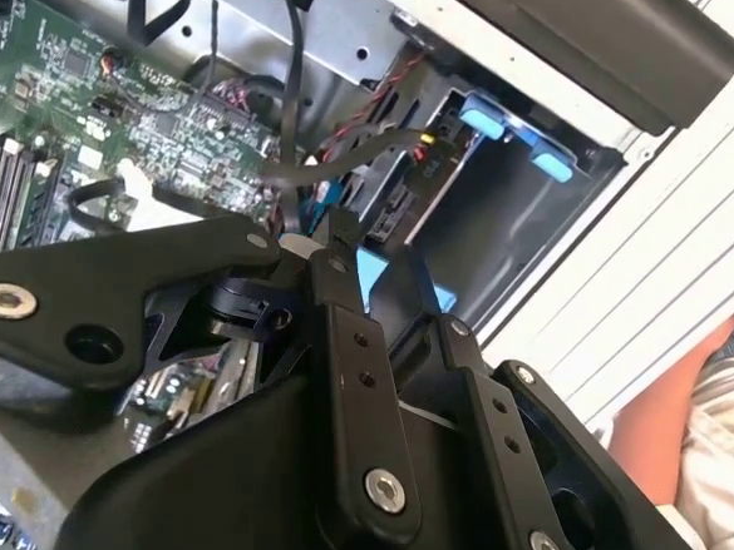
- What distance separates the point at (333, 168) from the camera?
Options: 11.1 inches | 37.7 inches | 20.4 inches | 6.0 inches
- 6.0 inches
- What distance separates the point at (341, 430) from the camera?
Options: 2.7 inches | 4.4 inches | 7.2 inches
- 2.7 inches
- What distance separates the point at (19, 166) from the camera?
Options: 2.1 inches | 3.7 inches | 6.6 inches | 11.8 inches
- 11.8 inches
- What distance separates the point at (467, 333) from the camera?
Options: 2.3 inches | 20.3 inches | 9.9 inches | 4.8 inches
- 4.8 inches
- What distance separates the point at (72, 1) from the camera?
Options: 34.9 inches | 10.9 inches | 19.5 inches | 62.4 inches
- 10.9 inches
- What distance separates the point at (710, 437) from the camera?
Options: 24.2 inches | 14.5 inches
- 24.2 inches
